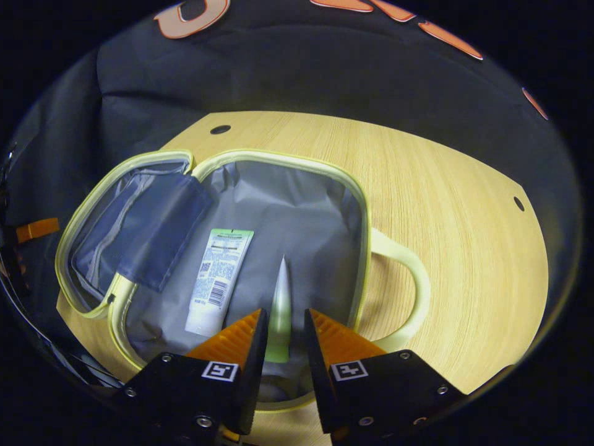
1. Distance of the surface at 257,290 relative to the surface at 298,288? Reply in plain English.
It comes to 1.7 inches.
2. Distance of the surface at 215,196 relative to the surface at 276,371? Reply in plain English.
It comes to 9.5 inches.
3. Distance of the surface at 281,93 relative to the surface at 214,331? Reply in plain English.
It comes to 23.6 inches.
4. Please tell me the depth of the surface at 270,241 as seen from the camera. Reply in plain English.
Somewhere near 9.0 inches.
